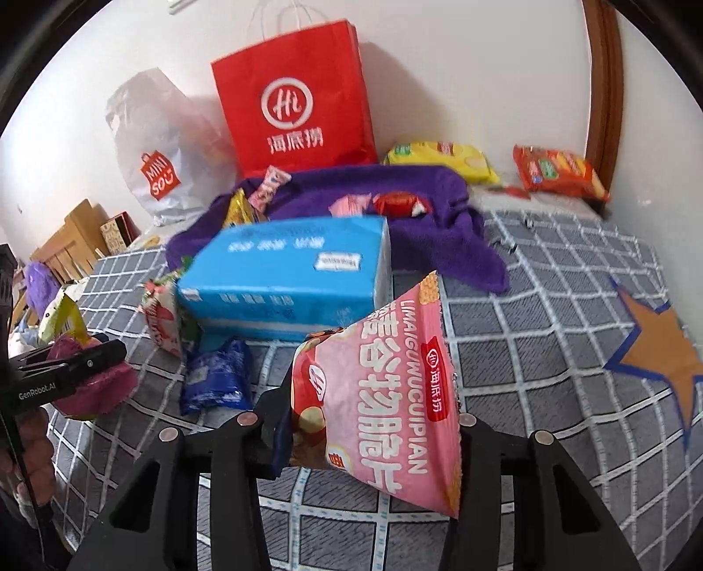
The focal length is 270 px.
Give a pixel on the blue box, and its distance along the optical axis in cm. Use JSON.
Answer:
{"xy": [286, 272], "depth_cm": 16.2}

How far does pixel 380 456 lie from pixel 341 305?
9.7cm

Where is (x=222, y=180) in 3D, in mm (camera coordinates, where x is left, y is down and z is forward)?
(245, -217, 416)

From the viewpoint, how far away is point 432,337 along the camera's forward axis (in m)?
0.080

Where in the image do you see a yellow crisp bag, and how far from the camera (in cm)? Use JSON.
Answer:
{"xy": [439, 160], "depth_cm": 36.2}

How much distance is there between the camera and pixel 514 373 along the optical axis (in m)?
0.150

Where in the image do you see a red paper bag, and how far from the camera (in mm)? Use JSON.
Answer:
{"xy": [298, 110], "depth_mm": 324}

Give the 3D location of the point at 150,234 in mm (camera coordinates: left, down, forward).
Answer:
(427, -135, 431)

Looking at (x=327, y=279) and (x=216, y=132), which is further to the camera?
(x=216, y=132)

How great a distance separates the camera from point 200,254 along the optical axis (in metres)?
0.197

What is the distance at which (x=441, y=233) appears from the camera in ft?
0.685

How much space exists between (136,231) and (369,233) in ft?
2.966

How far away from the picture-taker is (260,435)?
7.2 centimetres

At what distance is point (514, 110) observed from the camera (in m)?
0.346

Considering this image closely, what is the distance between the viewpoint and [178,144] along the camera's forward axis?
0.326 meters

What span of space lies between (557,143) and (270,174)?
0.548 m

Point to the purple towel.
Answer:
(439, 206)

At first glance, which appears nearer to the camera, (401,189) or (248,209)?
(248,209)

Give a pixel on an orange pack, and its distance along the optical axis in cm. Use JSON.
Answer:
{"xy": [558, 171], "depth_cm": 32.7}

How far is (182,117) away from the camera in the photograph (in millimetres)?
314

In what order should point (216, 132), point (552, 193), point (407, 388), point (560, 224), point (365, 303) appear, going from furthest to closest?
point (216, 132)
point (552, 193)
point (560, 224)
point (365, 303)
point (407, 388)

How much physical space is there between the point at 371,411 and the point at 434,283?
0.051m

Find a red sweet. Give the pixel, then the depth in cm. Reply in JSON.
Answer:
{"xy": [395, 204], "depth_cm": 28.5}
